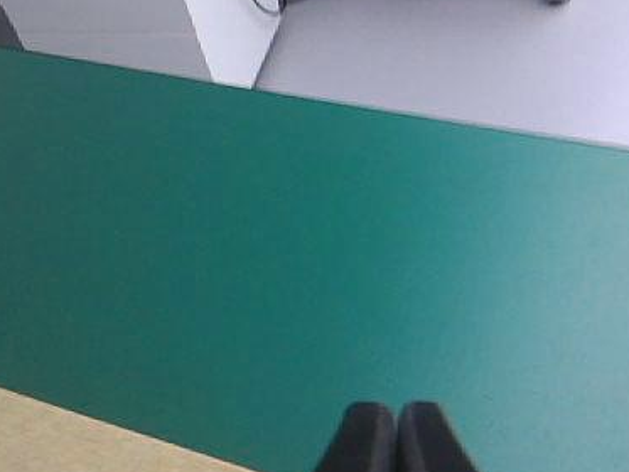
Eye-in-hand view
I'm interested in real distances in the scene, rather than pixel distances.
Point (209, 388) lies at a distance from point (56, 177) of about 24.5 cm.
Straight-line distance, point (435, 312) to point (440, 7): 181.7 cm.
The estimated depth of point (66, 462) from the camera is 46.3 cm.
In camera coordinates, point (123, 358) has a depth of 53.1 cm.
The 3D distance between point (123, 358) and point (66, 462) comes to 8.3 cm.
The distance between the camera and point (440, 7) comes out to 218.5 cm.
